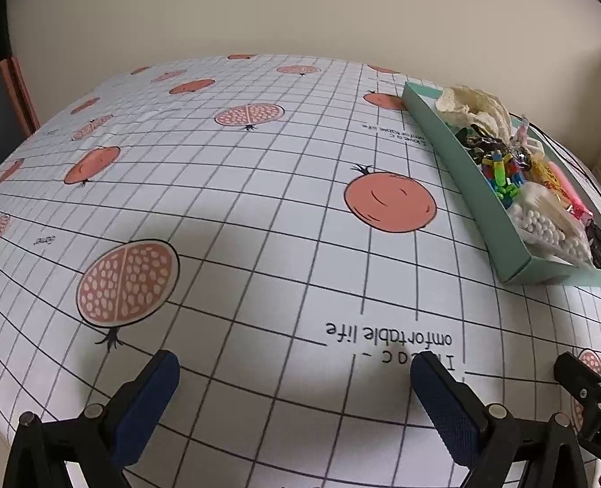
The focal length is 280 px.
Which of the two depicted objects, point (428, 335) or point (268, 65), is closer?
point (428, 335)

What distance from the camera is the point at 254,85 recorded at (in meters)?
0.340

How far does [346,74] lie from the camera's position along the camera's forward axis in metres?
0.399

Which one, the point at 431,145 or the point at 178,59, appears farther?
the point at 178,59

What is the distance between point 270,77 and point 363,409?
0.432 m

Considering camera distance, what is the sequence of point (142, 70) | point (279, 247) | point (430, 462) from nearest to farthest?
point (430, 462) → point (279, 247) → point (142, 70)

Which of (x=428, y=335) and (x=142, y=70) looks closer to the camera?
(x=428, y=335)

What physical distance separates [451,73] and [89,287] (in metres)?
0.694

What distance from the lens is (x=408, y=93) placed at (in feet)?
0.957

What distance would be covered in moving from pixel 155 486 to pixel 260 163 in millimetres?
215

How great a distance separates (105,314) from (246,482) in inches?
4.40

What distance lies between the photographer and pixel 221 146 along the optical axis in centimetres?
22.3

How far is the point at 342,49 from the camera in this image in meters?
0.459

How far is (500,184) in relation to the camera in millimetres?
172

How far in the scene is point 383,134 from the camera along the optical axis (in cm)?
24.9

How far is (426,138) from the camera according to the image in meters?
0.255

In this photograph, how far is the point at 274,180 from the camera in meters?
0.190

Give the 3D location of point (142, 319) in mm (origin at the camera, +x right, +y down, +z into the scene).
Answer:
(-81, 37, 119)

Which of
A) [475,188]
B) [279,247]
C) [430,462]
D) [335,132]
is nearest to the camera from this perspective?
[430,462]

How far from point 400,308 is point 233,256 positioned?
0.093m

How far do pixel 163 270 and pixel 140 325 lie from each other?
0.114 ft

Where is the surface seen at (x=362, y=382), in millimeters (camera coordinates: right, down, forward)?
(27, 59, 105)

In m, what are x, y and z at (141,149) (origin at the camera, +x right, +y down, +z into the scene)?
(-0.155, -0.098, 0.228)
